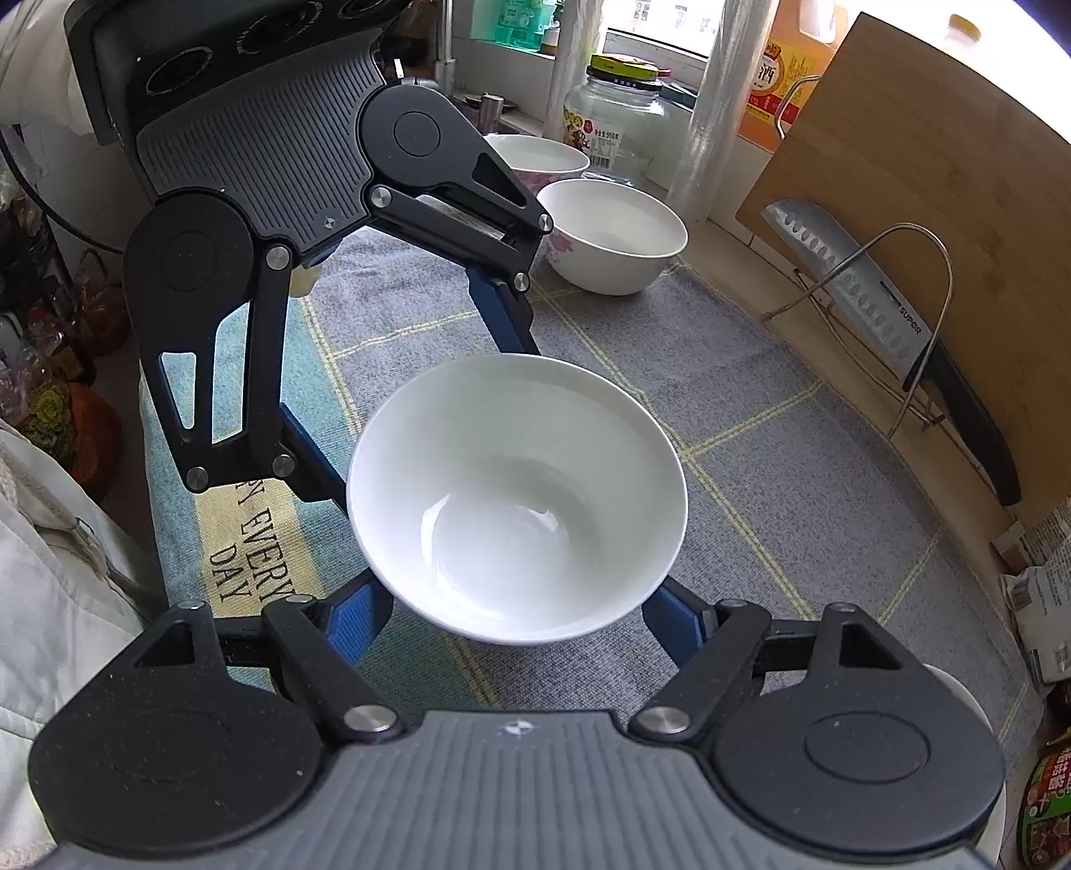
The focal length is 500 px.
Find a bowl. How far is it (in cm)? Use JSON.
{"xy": [515, 495], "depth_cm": 18.1}
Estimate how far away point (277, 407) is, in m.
0.135
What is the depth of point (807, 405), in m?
0.309
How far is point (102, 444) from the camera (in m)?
1.002
